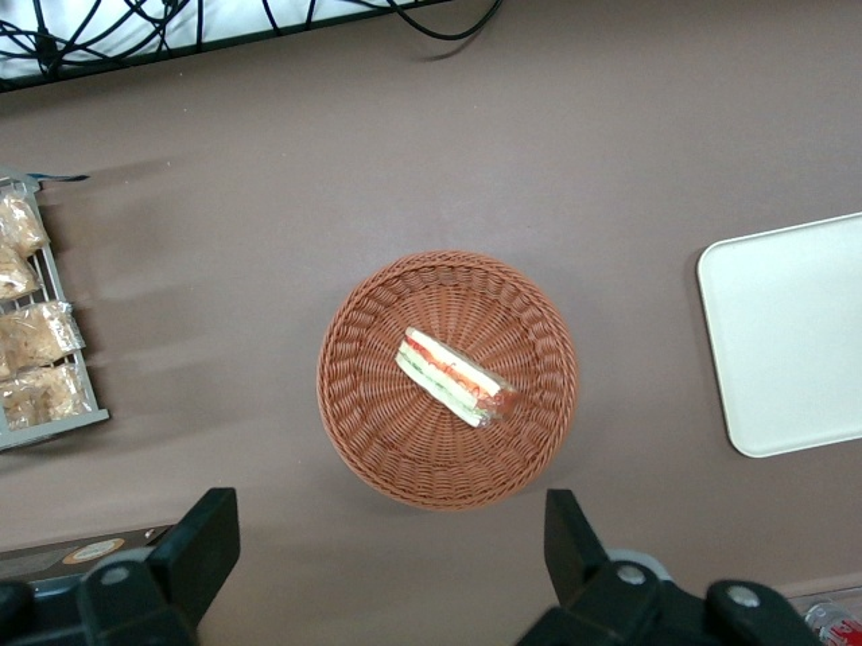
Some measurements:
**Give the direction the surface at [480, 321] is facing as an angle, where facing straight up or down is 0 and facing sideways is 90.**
approx. 1°

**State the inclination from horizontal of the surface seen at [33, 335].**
approx. 15°

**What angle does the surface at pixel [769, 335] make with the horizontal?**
approx. 0°

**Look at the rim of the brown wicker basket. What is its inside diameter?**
approx. 10.9 inches

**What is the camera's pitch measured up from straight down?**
approx. 2°

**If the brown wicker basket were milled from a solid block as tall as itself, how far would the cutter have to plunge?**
approx. 1.8 inches

